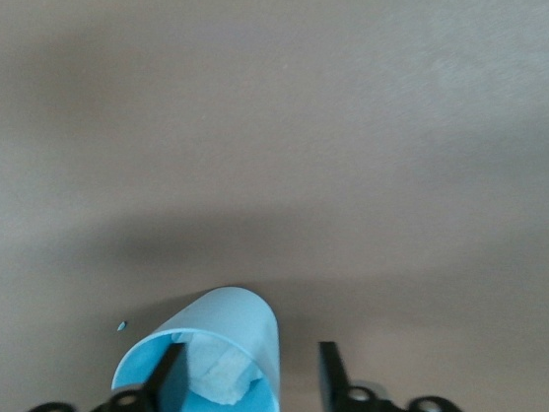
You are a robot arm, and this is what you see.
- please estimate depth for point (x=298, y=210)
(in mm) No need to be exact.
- ~228 mm
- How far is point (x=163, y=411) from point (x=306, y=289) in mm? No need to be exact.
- ~126 mm
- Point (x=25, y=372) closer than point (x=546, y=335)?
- nope
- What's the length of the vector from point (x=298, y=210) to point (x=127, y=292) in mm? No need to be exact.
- ~124 mm
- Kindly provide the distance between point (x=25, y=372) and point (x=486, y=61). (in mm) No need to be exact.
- ~356 mm
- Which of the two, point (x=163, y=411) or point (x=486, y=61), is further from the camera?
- point (x=486, y=61)
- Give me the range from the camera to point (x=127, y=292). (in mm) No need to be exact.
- ~248 mm
